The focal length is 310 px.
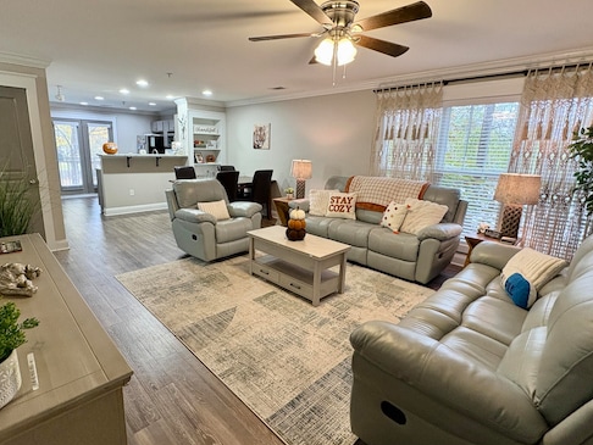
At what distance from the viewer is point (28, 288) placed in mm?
1252

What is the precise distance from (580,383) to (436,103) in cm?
371

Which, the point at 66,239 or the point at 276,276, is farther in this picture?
the point at 66,239

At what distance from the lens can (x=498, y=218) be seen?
377 cm

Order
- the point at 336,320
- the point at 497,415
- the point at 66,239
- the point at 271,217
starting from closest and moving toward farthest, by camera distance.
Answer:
1. the point at 497,415
2. the point at 336,320
3. the point at 66,239
4. the point at 271,217

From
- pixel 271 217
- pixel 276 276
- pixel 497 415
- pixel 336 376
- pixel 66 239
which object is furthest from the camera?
pixel 271 217

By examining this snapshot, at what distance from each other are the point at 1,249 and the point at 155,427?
4.49 ft

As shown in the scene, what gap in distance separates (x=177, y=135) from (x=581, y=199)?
21.8ft

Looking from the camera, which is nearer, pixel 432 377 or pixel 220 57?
pixel 432 377

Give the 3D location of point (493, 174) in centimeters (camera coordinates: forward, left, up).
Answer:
(383, -231, 57)

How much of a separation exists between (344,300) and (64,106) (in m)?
8.25

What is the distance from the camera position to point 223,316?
8.23ft

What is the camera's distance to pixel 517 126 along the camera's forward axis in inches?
136

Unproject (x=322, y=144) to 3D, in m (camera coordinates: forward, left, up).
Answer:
(5.32, -0.42, 1.36)

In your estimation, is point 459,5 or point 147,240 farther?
point 147,240

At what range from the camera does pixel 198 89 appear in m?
5.24

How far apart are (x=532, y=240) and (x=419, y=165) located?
1.49m

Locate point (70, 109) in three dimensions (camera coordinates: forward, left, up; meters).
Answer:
(7.15, 5.67, 2.84)

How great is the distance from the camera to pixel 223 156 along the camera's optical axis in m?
7.13

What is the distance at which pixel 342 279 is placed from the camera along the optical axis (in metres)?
2.97

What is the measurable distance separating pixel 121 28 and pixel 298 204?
2.77 meters

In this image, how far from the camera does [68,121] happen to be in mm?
7333

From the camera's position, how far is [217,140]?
7081mm
